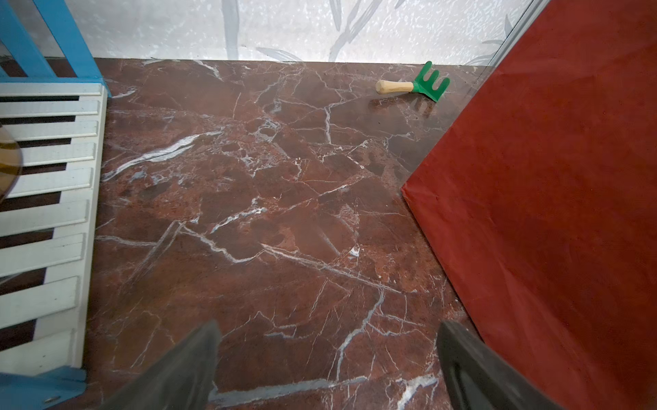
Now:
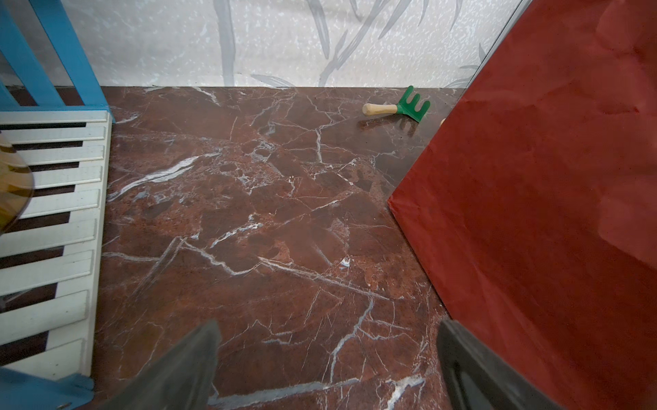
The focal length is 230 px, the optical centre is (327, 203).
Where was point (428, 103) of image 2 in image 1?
[447, 80]
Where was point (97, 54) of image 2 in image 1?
[91, 22]
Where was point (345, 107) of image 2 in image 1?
[356, 84]
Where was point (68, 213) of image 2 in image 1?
[59, 193]
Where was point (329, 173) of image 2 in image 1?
[338, 155]
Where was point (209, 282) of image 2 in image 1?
[209, 270]
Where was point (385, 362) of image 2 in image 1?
[395, 360]
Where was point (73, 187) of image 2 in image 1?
[64, 165]
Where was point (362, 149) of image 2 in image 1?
[374, 130]
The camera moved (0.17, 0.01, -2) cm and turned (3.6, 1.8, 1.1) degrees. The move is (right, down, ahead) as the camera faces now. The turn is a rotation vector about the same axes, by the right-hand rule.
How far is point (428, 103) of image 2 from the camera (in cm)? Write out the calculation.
Same point in image 1: (447, 80)
Lens distortion: small, but non-square pixels can throw off triangulation
Depth by eye ≈ 48.7 cm
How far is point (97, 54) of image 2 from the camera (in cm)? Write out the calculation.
Same point in image 1: (91, 22)
Lens distortion: small, but non-square pixels can throw off triangulation
Depth by eye ≈ 33.0 cm
